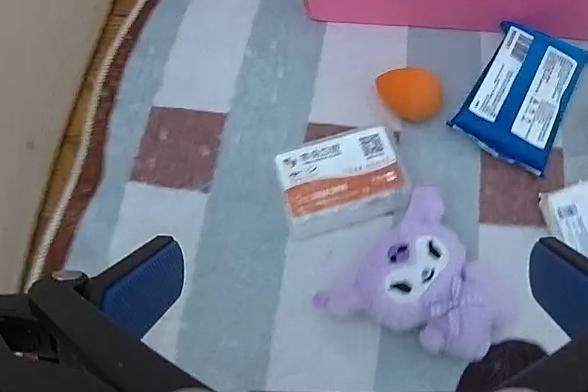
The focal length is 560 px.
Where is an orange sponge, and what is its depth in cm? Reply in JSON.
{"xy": [409, 95], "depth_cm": 41.6}
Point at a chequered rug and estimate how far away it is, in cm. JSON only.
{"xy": [228, 72], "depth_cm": 45.3}
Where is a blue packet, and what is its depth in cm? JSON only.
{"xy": [520, 105], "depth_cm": 42.2}
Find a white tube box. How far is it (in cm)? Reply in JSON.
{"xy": [587, 224], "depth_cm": 38.5}
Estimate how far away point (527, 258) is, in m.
0.383
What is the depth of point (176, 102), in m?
0.439
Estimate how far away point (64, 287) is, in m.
0.086
